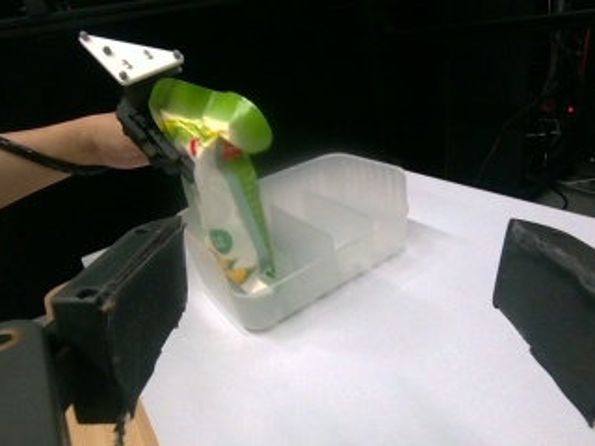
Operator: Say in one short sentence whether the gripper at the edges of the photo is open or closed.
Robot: The gripper is open, with its two jaws far apart.
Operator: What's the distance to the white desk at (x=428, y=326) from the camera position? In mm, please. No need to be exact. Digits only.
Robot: 358
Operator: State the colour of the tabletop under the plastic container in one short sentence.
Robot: The tabletop is white.
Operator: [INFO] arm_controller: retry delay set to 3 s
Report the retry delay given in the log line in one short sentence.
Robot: The retry delay is 3 s.
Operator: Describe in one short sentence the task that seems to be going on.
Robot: Someone seems to be placing a packet into a clear plastic container, or lifting it out.
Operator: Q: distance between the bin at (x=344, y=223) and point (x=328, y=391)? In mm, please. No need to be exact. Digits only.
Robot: 198
